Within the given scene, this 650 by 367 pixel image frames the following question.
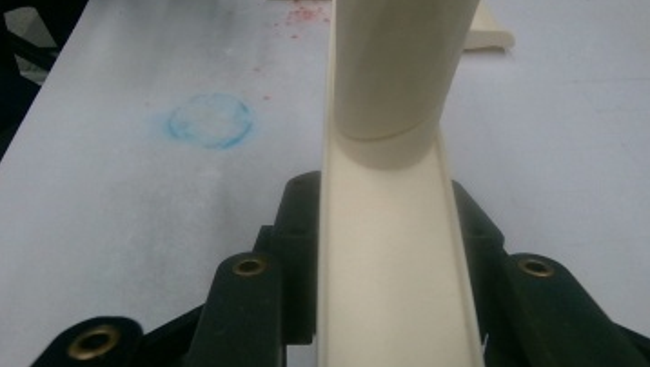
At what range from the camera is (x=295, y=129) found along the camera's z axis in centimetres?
22.6

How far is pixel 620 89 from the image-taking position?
10.18 inches

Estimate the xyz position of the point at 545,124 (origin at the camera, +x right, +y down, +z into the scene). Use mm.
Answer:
(134, -36, 235)

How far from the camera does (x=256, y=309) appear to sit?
0.062m

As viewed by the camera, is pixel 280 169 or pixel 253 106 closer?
pixel 280 169

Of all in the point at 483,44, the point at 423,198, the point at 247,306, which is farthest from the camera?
the point at 483,44

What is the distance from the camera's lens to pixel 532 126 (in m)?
0.234

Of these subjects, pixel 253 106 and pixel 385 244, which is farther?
pixel 253 106

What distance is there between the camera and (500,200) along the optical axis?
198mm

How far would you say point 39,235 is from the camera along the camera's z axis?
18.1 cm

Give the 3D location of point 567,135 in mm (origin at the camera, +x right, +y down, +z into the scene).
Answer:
(144, -29, 229)

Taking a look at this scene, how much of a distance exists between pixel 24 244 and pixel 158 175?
0.209ft

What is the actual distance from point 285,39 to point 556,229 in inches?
8.31

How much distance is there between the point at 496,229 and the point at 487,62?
224 mm

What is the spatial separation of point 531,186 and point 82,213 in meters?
0.224

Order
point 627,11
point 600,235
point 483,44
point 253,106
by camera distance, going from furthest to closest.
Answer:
point 627,11 > point 483,44 > point 253,106 > point 600,235

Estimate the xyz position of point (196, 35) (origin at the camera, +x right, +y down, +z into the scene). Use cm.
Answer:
(-9.0, -10.5, 28.4)

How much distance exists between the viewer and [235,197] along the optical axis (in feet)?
0.642

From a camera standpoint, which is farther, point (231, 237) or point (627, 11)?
point (627, 11)

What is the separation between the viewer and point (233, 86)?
0.250 metres

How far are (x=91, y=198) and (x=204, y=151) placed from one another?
0.190 feet

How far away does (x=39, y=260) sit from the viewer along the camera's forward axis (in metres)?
0.173

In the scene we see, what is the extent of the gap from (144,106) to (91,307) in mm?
123
